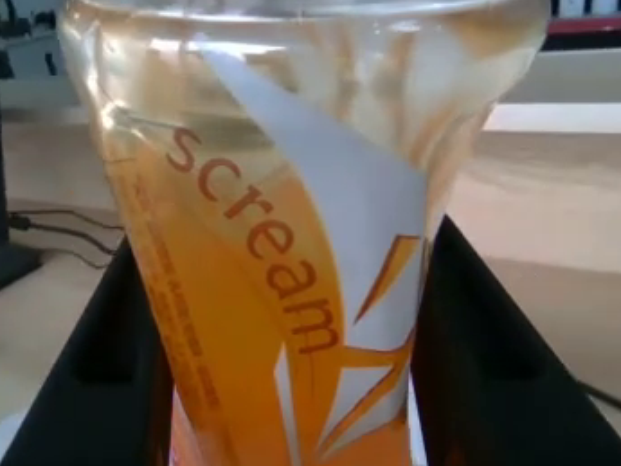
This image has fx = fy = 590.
**Between pixel [548, 445] and pixel [573, 258], which is at greater depth?**
pixel [573, 258]

**Between pixel [569, 234] and pixel [45, 281], which is at greater depth?**
pixel [45, 281]

**Between pixel [564, 87] and pixel [494, 432], which is at greater depth?**
pixel [564, 87]

**What's the range from the camera to pixel [571, 315] (inches)? Roughly is fine.**
18

